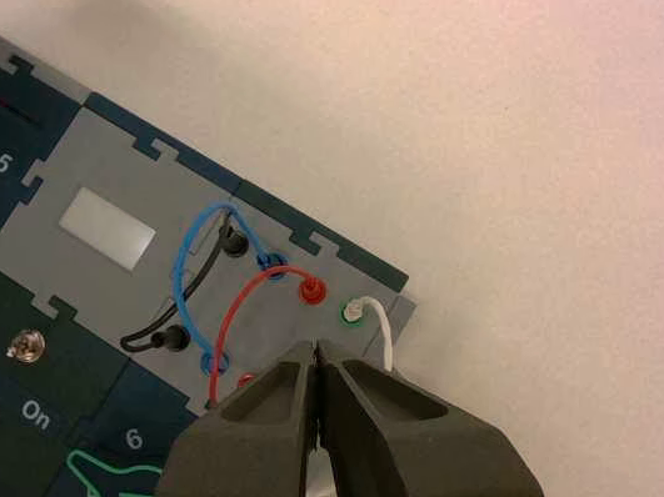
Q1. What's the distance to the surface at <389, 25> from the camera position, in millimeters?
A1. About 387 millimeters from the camera.

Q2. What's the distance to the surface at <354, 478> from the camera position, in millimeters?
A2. About 106 millimeters from the camera.

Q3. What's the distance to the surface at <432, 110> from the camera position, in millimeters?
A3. About 377 millimeters from the camera.

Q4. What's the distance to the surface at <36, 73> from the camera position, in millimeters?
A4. About 285 millimeters from the camera.

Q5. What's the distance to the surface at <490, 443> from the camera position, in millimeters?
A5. About 78 millimeters from the camera.

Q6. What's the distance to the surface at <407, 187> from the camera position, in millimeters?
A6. About 367 millimeters from the camera.

